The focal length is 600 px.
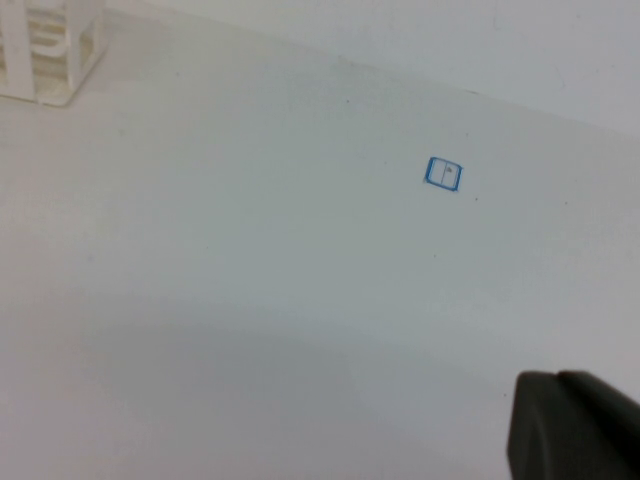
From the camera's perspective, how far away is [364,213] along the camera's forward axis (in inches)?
13.48

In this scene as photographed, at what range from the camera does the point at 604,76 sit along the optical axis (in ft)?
1.51

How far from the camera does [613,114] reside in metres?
0.48

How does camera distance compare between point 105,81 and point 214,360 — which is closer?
point 214,360

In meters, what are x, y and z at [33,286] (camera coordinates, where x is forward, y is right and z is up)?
(0.258, -0.118, -0.017)

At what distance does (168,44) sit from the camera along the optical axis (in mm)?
423

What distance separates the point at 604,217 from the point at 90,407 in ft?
1.08

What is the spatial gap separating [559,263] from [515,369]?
0.303 feet

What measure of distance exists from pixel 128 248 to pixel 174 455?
0.10 metres

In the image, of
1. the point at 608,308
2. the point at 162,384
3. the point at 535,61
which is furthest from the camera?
the point at 535,61

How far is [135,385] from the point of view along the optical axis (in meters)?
0.24

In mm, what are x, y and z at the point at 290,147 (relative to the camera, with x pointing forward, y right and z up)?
(371, -13, 61)

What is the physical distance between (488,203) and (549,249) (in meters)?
0.05

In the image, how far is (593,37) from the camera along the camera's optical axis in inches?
17.42

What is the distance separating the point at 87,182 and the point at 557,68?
35.0 centimetres

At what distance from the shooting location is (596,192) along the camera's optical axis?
0.41 meters

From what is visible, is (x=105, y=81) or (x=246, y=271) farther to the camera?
(x=105, y=81)

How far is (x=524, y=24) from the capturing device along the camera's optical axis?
442 mm

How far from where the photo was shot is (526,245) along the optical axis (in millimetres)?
355

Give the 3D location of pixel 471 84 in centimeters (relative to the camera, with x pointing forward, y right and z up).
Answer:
(47.5, 12.4, 12.7)

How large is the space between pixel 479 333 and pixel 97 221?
0.632 ft

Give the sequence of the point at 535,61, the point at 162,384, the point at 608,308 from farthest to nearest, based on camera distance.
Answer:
the point at 535,61 > the point at 608,308 > the point at 162,384

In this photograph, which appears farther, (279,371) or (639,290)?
(639,290)
